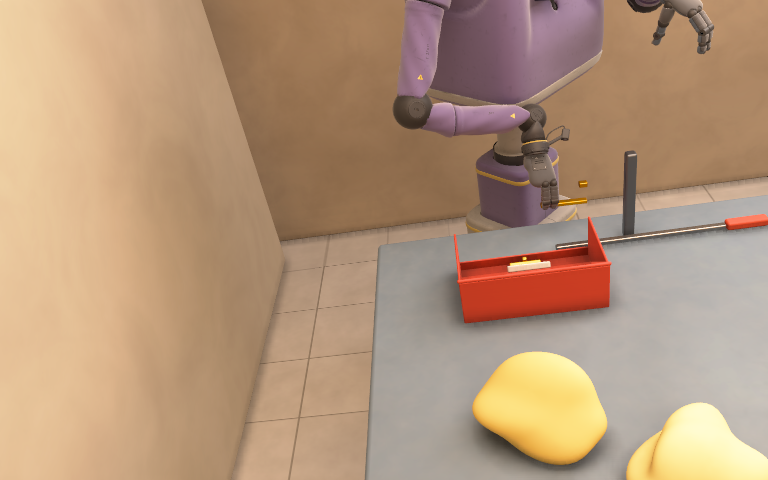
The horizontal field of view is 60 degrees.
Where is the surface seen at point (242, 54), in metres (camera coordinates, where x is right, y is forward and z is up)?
(-0.600, 2.846, 0.787)

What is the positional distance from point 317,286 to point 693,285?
190.2 centimetres

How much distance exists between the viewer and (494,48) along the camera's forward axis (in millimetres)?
1534

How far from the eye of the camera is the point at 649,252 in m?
1.505

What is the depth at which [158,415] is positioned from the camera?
1806 mm

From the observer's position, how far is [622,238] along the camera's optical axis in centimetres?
154.3

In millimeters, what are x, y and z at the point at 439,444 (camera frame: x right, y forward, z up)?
(98, 1180, -360)

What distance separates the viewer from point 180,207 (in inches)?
83.49

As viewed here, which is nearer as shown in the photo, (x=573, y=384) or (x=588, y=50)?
(x=573, y=384)

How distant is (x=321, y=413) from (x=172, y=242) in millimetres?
838

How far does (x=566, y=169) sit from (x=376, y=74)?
0.989 metres

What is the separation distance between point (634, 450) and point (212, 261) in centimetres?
160.7

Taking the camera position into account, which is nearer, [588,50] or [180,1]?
[588,50]

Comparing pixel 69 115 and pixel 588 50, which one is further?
pixel 588 50

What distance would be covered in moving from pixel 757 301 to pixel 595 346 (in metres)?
0.338

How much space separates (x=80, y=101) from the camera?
1.625 meters

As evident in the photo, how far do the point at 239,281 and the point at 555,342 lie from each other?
1.528m

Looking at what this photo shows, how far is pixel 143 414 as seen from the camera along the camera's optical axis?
68.05 inches

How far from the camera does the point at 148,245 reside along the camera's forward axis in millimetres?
1875

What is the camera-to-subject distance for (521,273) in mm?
1341

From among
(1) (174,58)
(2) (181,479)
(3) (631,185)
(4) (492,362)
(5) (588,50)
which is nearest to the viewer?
(4) (492,362)

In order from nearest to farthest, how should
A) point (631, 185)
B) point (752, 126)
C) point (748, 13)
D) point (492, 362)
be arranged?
1. point (492, 362)
2. point (631, 185)
3. point (748, 13)
4. point (752, 126)

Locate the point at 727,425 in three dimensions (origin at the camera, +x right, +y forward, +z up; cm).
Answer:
(52.0, 101.7, -28.1)
